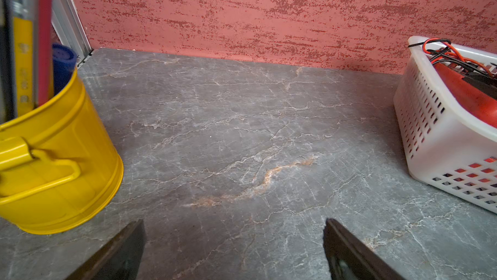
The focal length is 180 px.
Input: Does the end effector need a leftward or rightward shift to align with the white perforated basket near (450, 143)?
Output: right
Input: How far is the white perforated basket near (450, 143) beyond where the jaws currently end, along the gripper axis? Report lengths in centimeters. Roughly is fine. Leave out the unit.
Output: 10
